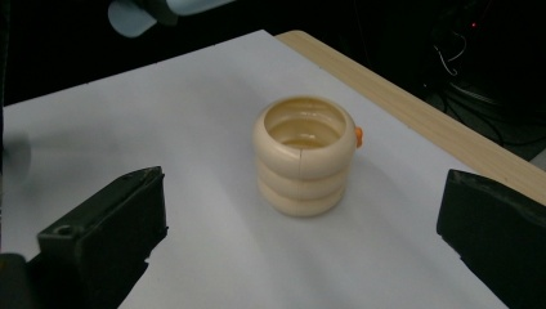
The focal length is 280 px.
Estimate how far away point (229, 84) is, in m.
0.49
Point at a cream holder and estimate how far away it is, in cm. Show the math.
Position in the image: (308, 137)
Edge pixels: (307, 97), (307, 215)
Size in the image = 215 − 97 = 118 px
True size ≈ 12.5 cm
Depth = focal length × true size / size in the image = 280 × 12.5 / 118 = 29.7 cm
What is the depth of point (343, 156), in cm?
24.9
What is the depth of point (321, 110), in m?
0.30
